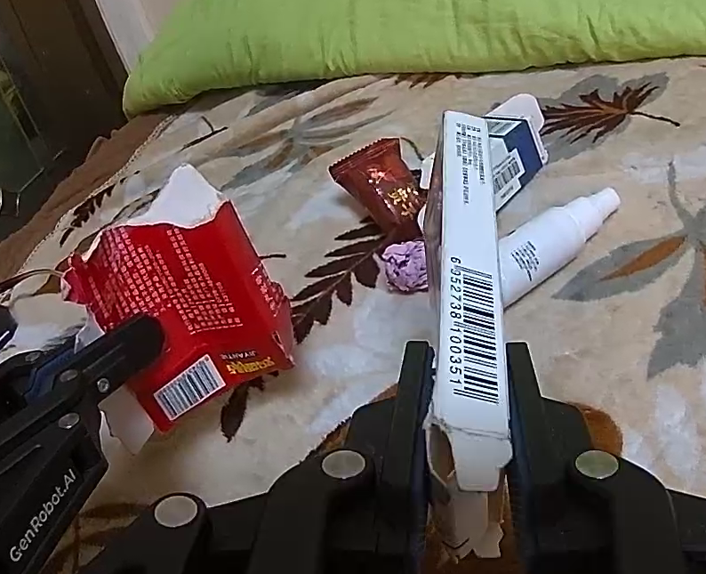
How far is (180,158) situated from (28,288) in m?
0.211

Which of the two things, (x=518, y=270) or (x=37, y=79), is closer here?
(x=518, y=270)

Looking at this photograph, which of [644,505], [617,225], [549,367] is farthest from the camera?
[617,225]

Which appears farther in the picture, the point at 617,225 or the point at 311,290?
the point at 311,290

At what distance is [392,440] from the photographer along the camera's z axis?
9.1cm

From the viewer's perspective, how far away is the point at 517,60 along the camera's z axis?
18.01 inches

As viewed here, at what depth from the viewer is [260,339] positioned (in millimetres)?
218

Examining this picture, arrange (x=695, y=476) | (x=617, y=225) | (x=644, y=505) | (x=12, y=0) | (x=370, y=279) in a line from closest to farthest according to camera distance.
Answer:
(x=644, y=505)
(x=695, y=476)
(x=617, y=225)
(x=370, y=279)
(x=12, y=0)

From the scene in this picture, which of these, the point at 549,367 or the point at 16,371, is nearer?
the point at 16,371

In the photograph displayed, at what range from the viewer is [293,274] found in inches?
13.21

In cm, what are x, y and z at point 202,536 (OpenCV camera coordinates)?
(-2.3, 3.6, 7.1)

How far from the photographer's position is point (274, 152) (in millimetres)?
495

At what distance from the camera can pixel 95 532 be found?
23.6cm

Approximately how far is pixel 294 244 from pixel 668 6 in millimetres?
382

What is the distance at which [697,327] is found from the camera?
20.8cm

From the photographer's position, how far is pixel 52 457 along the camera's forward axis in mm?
125

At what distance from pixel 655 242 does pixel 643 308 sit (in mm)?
48

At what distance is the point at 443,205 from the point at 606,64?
15.45 inches

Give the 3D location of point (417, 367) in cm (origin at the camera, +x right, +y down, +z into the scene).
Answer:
(1.3, 1.7, 11.2)

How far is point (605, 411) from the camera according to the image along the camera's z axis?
0.200m

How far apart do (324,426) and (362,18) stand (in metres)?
0.432

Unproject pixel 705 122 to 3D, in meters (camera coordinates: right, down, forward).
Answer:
(0.243, -0.111, 0.310)

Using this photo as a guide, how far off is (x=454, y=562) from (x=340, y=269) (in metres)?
0.194
